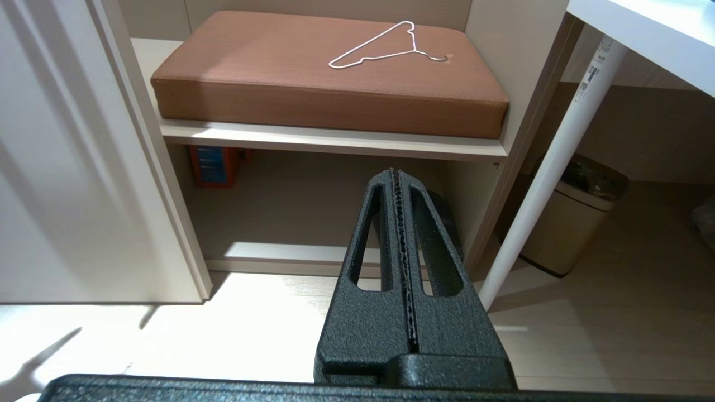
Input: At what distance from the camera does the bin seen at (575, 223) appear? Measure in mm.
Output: Depth: 887 millimetres.
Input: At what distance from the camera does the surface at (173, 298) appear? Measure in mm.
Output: Depth: 872 millimetres.
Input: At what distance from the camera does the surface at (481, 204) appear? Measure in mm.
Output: Depth: 820 millimetres.
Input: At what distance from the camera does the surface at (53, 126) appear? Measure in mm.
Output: Depth: 560 millimetres.
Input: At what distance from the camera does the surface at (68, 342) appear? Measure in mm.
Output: Depth: 800 millimetres.
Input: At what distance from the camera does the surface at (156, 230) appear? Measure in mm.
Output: Depth: 719 millimetres.
